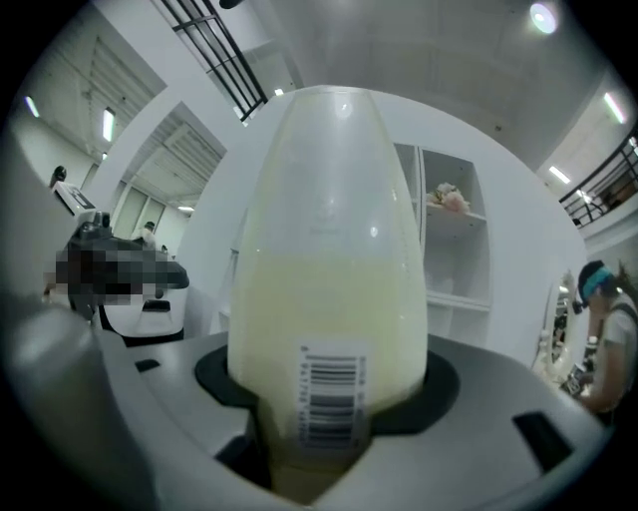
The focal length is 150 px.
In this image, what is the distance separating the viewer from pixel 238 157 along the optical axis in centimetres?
118.8

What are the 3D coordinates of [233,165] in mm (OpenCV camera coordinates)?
(-809, -806, 1164)

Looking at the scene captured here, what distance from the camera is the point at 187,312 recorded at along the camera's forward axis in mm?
839

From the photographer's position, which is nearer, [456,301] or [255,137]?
[456,301]

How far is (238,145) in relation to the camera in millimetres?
1279

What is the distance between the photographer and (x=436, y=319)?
506 millimetres

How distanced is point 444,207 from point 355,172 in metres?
0.51

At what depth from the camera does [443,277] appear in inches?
20.58

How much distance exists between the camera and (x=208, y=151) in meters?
1.40

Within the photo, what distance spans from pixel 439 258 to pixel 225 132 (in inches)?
83.40

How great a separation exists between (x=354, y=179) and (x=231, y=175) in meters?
1.46

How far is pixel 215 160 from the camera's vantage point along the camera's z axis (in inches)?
61.48

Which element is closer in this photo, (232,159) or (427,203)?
(427,203)

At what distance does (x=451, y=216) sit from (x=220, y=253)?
3.941ft

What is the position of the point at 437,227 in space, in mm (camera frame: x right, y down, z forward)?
(448, -97, 494)

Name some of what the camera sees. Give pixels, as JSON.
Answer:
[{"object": "plastic bottle", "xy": [329, 260]}]

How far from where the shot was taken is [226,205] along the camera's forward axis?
1.00m

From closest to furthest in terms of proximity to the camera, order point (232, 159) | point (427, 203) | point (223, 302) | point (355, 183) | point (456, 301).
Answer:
point (355, 183), point (456, 301), point (427, 203), point (223, 302), point (232, 159)
